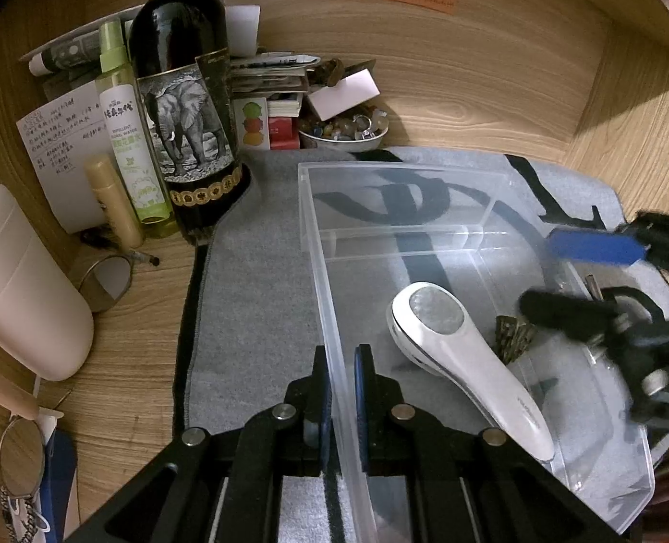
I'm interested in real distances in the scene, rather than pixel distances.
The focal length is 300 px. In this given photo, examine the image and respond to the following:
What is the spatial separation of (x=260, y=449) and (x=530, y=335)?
0.595 feet

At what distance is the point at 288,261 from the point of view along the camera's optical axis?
228mm

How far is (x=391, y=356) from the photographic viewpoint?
180 millimetres

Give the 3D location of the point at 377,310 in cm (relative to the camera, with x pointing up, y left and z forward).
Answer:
(-2.7, -3.0, 20.2)

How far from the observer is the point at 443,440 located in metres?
0.06

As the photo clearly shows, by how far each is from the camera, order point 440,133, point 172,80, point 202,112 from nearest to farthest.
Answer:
point 172,80, point 202,112, point 440,133

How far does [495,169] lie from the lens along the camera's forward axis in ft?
1.14

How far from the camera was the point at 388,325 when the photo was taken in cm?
17.7

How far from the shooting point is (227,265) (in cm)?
21.9

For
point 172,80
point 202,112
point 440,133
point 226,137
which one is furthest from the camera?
point 440,133

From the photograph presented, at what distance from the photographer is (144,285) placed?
22.2 cm

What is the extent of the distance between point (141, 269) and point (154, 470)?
0.764ft

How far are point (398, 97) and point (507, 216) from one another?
24.7 centimetres

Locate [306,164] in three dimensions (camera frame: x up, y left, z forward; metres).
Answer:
(0.066, 0.018, 0.175)

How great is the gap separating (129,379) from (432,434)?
20.9cm

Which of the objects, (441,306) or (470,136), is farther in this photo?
(470,136)

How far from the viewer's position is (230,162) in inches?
8.19

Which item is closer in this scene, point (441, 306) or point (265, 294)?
point (441, 306)

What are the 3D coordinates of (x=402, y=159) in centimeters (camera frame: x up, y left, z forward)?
(13.2, -7.9, 32.3)

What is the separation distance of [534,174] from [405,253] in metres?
0.30

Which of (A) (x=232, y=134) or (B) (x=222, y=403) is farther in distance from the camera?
(A) (x=232, y=134)

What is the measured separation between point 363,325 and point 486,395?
9.2 centimetres

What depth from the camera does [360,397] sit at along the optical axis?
8.6 centimetres
